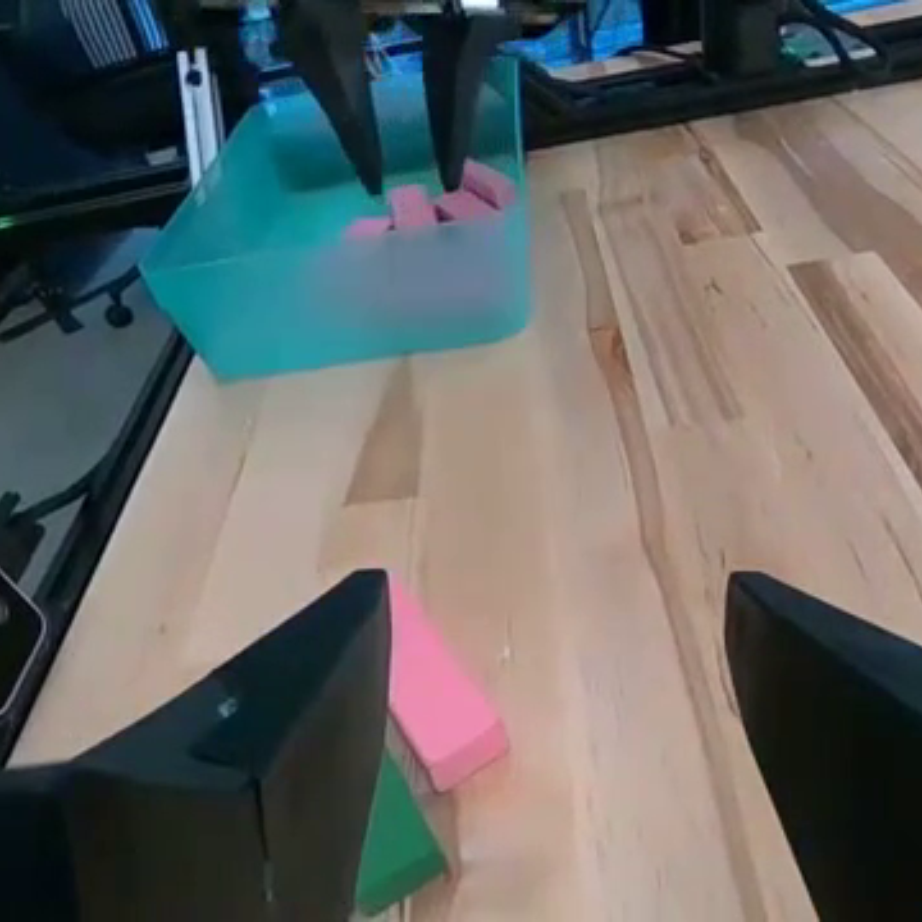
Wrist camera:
Which way — right or left — should the gripper move to back off from the green block at 400,859? Return JSON.
Answer:
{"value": "right"}
As seen from the wrist camera, should the pink block at 446,718 be pushed left or right so that it lines up with the gripper? Return JSON.
Answer:
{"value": "right"}
In the image, should the green block at 400,859 move up or down to reach the pink block at 446,718? Return JSON.
Answer:
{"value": "up"}
